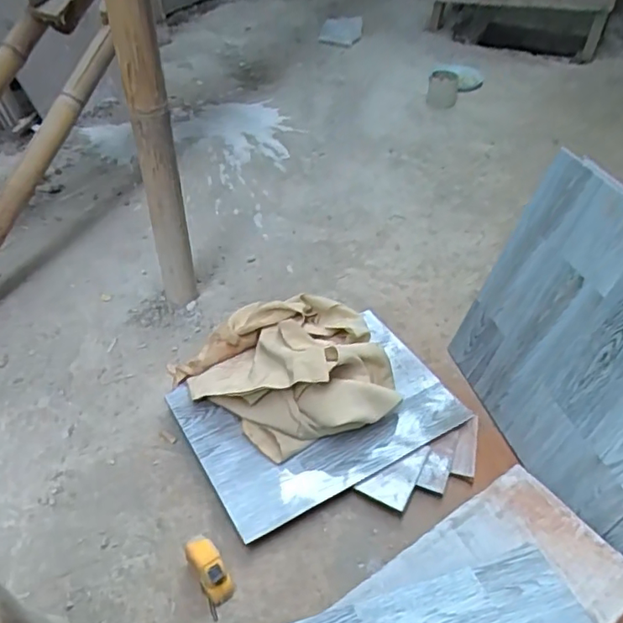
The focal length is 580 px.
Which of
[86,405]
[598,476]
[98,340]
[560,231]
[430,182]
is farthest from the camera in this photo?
[430,182]

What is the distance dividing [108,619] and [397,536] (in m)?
0.38

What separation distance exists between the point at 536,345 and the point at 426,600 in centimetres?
43.4

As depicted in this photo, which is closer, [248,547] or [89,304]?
[248,547]

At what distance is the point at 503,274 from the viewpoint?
0.93m

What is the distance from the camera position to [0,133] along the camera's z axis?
1566 millimetres

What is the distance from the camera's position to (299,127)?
185.4 cm

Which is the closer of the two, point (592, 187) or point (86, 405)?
point (592, 187)

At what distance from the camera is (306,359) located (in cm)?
79.0

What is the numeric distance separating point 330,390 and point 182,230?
40.0 centimetres

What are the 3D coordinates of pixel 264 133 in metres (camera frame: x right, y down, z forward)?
(-0.142, -0.530, 1.719)

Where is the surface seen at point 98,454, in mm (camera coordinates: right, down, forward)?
(-320, 215, 866)

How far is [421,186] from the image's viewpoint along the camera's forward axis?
4.938ft

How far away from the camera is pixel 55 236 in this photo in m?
1.29

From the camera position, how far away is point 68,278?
3.877ft

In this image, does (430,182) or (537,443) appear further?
(430,182)

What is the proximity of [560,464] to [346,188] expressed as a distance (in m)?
0.91

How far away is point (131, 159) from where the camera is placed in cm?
152.7

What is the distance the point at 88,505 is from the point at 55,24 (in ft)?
3.23

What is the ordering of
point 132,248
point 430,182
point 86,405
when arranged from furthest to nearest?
point 430,182, point 132,248, point 86,405

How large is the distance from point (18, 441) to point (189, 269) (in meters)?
0.40

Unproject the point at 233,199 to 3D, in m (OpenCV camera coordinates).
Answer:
(-0.191, -0.275, 1.415)

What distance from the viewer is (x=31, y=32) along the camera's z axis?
122.1cm
